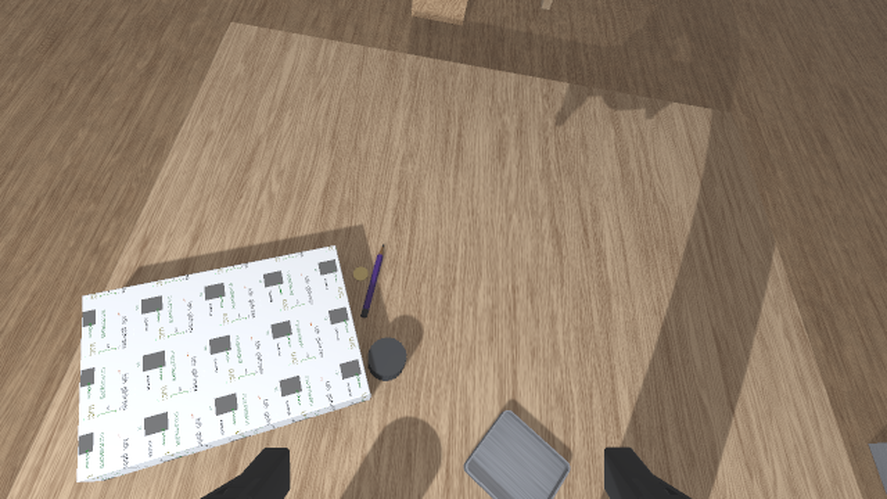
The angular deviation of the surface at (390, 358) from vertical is 90°.
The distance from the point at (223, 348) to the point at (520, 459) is 34 cm.
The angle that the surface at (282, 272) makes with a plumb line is 90°.
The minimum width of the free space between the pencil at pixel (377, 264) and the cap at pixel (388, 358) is 4 cm.
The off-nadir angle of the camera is 29°.
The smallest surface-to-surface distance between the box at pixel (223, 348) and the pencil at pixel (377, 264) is 1 cm.
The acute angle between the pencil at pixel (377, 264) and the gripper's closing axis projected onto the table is 80°.
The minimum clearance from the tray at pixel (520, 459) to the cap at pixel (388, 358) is 12 cm.
